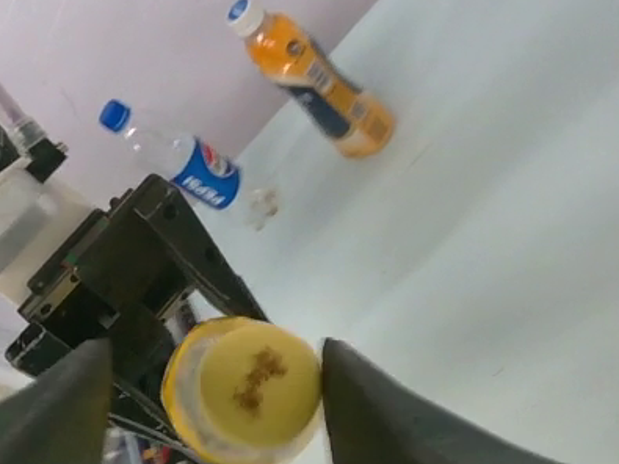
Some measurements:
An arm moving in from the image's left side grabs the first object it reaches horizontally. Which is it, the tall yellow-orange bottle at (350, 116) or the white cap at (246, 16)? The white cap.
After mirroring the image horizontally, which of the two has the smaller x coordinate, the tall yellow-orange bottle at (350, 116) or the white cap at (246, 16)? The tall yellow-orange bottle.
